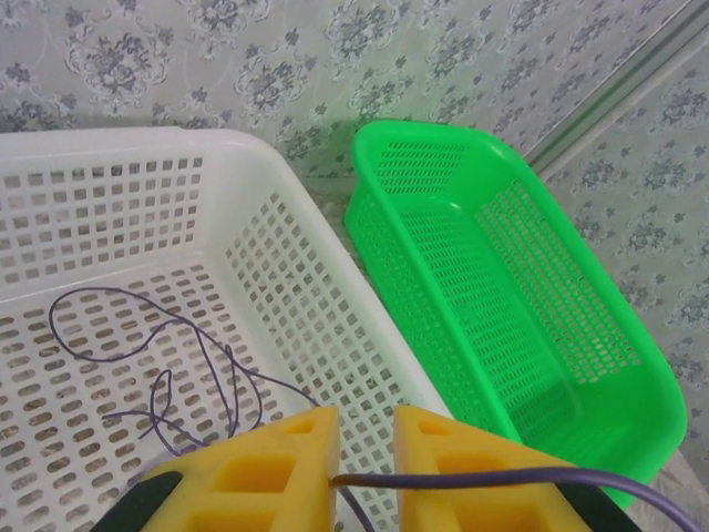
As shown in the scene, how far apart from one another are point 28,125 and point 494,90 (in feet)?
1.496

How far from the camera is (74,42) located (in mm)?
274

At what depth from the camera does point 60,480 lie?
0.238 meters

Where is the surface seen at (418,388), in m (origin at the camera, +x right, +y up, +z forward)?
(0.036, -0.074, 0.265)

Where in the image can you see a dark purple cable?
(476, 479)

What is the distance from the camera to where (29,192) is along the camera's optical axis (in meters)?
0.241

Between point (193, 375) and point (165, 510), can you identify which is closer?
point (165, 510)

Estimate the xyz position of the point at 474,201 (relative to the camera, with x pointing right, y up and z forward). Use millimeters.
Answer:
(148, 84, 560)

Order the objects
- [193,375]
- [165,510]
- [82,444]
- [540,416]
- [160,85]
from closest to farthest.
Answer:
[165,510] → [82,444] → [193,375] → [160,85] → [540,416]

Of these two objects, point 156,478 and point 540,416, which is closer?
point 156,478

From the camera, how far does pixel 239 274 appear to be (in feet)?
1.130

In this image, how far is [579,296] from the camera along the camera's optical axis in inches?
19.09

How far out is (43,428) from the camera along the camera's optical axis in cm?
24.7

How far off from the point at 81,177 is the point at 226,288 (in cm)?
13.1

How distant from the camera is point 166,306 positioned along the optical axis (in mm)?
319

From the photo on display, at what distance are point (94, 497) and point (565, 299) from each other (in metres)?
0.470

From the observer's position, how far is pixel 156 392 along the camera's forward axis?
0.935 feet

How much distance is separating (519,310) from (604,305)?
0.300 ft
